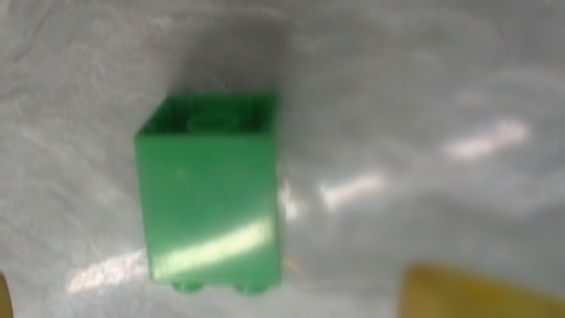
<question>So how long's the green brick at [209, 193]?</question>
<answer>The estimated length of the green brick at [209, 193] is 0.049m.</answer>
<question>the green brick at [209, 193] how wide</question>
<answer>The true width of the green brick at [209, 193] is 0.032m.</answer>
